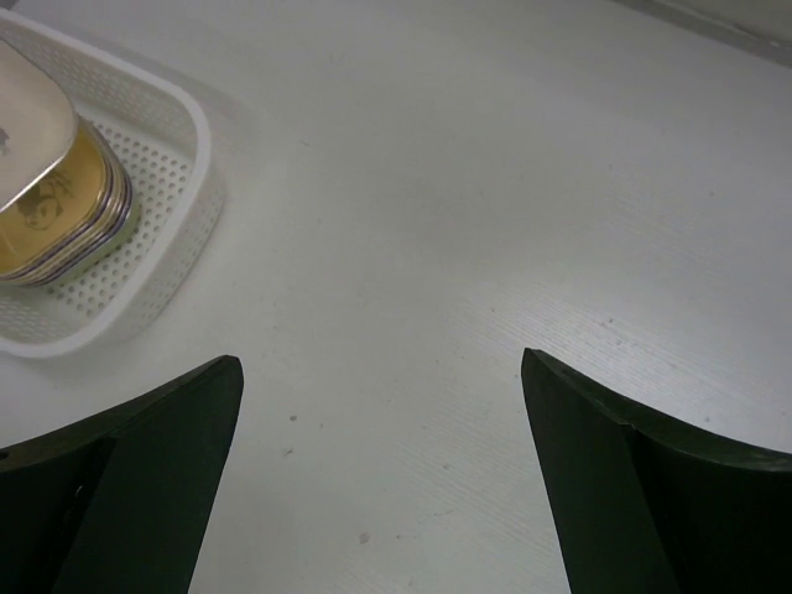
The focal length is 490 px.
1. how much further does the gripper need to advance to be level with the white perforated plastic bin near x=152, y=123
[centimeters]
34.4 centimeters
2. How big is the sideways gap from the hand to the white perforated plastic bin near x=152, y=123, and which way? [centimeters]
22.6 centimeters left
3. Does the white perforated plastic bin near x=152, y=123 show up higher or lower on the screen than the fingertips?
higher
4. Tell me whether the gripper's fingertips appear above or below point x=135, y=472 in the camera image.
above
